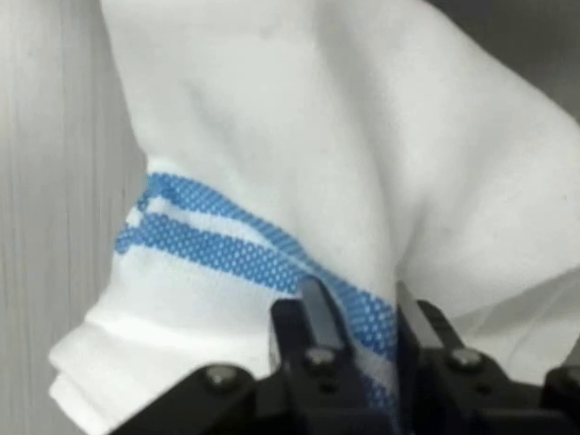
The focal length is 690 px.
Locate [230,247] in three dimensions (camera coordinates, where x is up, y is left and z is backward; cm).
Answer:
(-0.8, 1.5, -17.5)

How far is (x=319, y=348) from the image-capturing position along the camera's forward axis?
133mm

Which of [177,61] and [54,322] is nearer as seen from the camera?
[177,61]

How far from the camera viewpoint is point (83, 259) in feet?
0.937

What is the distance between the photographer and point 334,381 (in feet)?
0.400

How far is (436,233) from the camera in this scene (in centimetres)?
16.6

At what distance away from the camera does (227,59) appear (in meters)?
0.164

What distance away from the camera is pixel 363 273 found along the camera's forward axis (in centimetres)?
15.5

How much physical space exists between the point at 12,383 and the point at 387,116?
223 millimetres

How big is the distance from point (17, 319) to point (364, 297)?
7.71 inches

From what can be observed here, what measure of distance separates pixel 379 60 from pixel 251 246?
0.178ft

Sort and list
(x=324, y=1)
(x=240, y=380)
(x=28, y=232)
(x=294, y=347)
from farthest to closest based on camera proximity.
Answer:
(x=28, y=232) > (x=324, y=1) > (x=294, y=347) > (x=240, y=380)

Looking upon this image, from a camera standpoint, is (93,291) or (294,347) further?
(93,291)

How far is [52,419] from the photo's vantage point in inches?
12.00

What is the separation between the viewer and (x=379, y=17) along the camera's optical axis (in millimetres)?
168

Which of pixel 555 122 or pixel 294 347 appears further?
pixel 555 122

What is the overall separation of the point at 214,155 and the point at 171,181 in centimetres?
1.5

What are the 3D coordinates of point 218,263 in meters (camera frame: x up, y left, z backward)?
(-0.012, 0.018, -0.175)

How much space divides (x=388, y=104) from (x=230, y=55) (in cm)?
3.9

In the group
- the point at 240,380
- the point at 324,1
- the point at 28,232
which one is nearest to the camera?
the point at 240,380

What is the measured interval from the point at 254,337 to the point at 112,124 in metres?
0.134

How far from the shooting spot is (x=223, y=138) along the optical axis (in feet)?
0.564

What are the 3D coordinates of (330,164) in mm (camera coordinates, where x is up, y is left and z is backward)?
(12, -9, -159)
